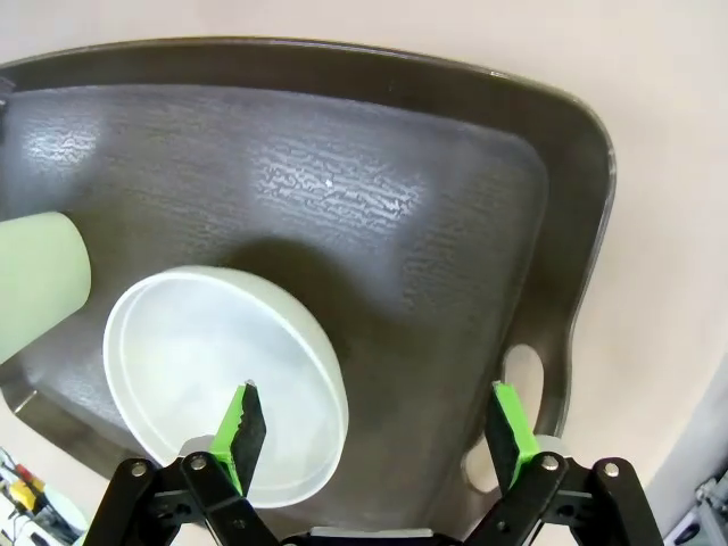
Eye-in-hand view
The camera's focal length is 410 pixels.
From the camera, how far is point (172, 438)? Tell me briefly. Along the camera's viewing axis, point (172, 438) is 7.1 inches out.
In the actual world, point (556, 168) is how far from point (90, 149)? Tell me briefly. The straight-line distance between point (556, 168) and point (90, 149) is 9.1 inches.
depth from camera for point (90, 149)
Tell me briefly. The distance from the camera to point (90, 149) is 7.1 inches.
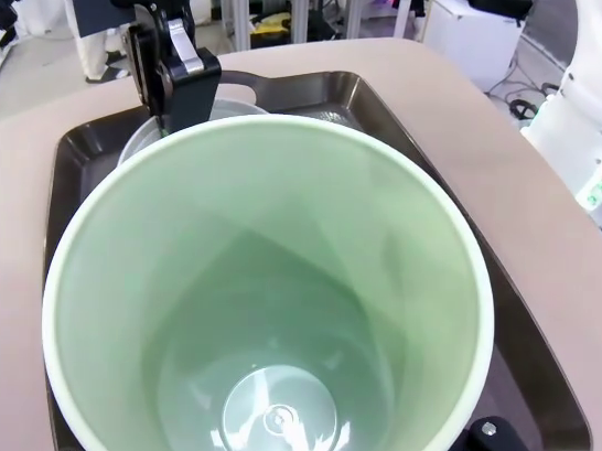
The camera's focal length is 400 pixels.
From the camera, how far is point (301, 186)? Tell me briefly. Along the camera's viewing axis, point (301, 186) is 4.8 inches out.
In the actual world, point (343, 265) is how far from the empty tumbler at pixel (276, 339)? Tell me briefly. The straight-line distance between point (343, 265) and the empty tumbler at pixel (276, 339) is 2.0 inches.
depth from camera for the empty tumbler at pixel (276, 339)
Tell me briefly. The distance from the camera to the empty tumbler at pixel (276, 339) is 6.4 inches.
